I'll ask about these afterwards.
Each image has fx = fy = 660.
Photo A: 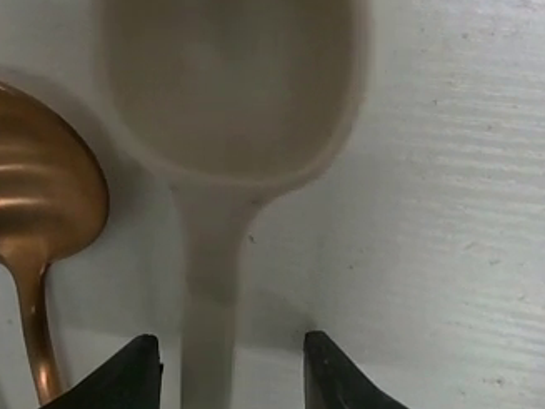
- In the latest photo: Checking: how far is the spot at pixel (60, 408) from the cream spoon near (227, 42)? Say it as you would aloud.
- Seventy-three millimetres.
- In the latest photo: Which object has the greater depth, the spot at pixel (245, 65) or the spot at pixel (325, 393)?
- The spot at pixel (245, 65).
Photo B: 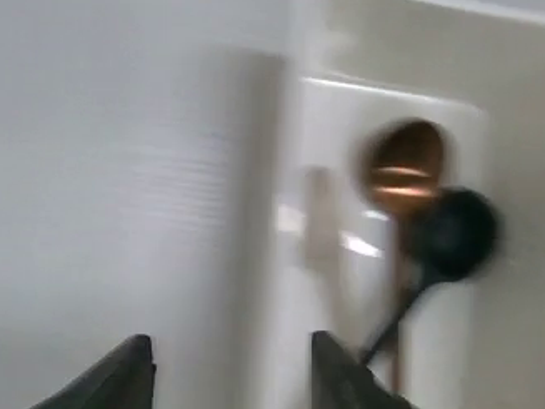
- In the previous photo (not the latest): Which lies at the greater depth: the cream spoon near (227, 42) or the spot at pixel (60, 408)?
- The cream spoon near (227, 42).
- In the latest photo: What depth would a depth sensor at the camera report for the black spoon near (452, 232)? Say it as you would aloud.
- Three hundred thirty-one millimetres.
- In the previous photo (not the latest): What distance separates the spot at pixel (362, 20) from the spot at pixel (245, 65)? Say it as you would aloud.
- Twenty-three millimetres.
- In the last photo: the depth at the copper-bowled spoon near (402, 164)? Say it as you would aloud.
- Three hundred thirty-five millimetres.
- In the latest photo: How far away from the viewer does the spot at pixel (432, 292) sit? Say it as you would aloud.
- Three hundred fifty-five millimetres.
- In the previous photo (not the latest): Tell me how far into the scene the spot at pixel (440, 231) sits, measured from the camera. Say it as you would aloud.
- One hundred thirty-nine millimetres.
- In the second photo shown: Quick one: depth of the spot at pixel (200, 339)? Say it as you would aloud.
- Three hundred thirty-one millimetres.
